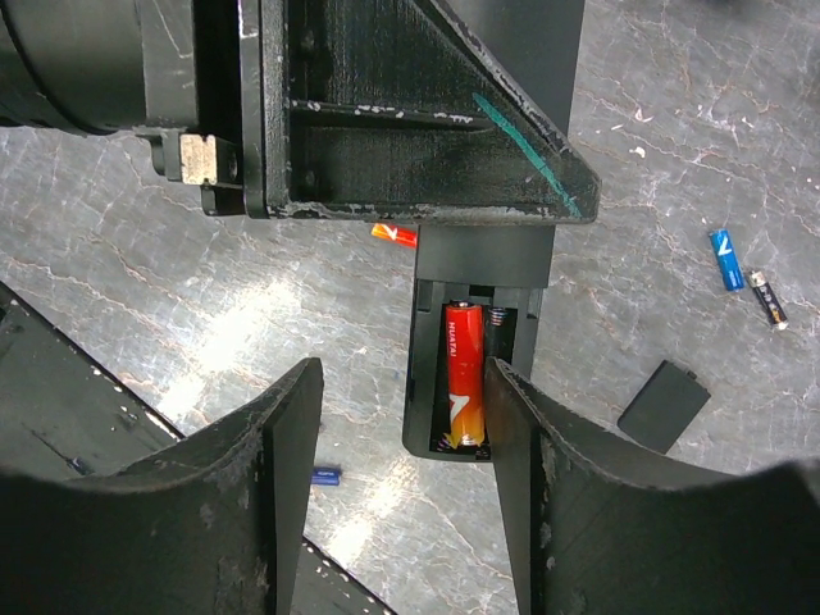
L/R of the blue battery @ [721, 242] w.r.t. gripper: right
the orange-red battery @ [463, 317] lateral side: right
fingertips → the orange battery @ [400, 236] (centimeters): 19.6
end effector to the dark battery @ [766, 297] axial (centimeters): 13.2
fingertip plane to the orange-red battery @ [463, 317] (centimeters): 0.6
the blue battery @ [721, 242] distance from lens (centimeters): 33.1
